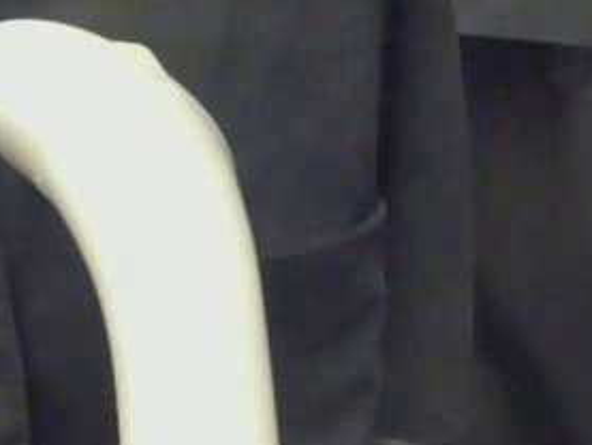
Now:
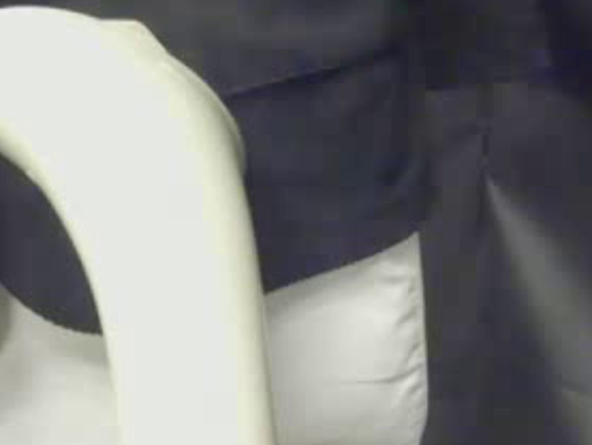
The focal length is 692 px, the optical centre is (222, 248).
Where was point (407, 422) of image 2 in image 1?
out of view
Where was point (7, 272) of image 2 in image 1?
out of view
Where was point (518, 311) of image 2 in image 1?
out of view
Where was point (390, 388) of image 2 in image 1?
out of view
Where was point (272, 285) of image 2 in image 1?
out of view
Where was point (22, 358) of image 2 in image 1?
out of view
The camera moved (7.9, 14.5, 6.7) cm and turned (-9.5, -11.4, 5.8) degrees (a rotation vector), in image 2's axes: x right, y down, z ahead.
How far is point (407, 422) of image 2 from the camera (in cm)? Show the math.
Same point in image 1: out of view, so can't triangulate
Depth by eye ≈ 34.1 cm
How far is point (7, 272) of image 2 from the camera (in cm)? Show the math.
Same point in image 1: out of view, so can't triangulate
Depth by eye ≈ 26.9 cm
